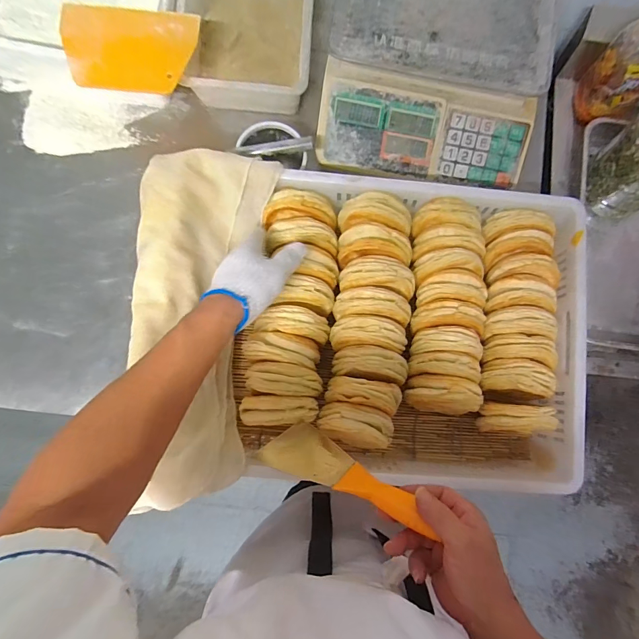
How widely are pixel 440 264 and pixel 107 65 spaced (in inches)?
22.23

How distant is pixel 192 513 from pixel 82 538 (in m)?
1.399

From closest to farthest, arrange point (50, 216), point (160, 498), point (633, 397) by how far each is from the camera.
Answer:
point (160, 498) < point (50, 216) < point (633, 397)

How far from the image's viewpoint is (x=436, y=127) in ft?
2.031

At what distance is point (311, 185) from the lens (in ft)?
1.867

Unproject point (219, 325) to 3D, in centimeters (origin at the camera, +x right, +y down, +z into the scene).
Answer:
(-10.0, 0.9, 40.5)

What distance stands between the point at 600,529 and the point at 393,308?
4.784 feet

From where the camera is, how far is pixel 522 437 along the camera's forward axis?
55.5cm

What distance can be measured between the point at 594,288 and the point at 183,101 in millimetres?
803

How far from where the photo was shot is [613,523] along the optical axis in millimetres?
1253

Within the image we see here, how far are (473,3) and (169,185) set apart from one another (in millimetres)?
550

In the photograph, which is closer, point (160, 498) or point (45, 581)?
point (45, 581)

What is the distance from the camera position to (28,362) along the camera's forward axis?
2.124 ft

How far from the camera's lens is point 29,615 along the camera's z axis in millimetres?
211

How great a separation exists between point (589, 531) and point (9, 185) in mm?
1913

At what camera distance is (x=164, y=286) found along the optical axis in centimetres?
52.2

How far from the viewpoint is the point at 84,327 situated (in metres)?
0.650

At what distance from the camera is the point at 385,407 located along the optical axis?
49.5cm

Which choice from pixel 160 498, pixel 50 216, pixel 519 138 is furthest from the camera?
pixel 50 216

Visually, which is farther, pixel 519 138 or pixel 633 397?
pixel 633 397

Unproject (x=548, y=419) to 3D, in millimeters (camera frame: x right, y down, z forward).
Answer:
(315, 137, 474)

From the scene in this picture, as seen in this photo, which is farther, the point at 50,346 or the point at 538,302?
the point at 50,346

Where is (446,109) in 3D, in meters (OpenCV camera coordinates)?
(0.205, -0.325, 0.610)
